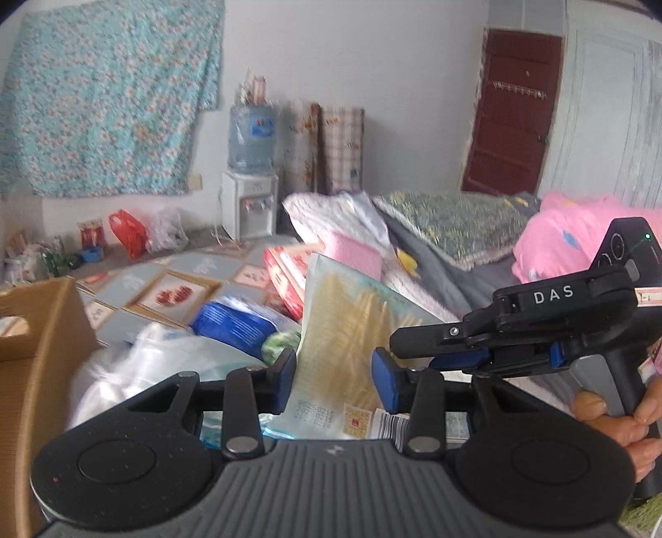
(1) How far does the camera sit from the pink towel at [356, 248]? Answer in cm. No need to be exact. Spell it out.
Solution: Forty-two centimetres.
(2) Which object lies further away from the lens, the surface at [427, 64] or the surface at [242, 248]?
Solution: The surface at [427, 64].
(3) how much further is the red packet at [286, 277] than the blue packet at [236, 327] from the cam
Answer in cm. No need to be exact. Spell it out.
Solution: Twelve centimetres.
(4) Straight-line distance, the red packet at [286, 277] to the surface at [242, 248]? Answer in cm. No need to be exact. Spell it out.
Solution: Twenty-one centimetres.
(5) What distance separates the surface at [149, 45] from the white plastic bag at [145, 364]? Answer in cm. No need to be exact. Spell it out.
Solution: One hundred seventy-eight centimetres.
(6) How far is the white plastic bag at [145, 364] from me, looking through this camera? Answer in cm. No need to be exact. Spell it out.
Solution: Twenty centimetres.
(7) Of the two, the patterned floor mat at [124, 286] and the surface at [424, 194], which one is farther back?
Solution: The surface at [424, 194].
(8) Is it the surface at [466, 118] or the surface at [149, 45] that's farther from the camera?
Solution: The surface at [466, 118].
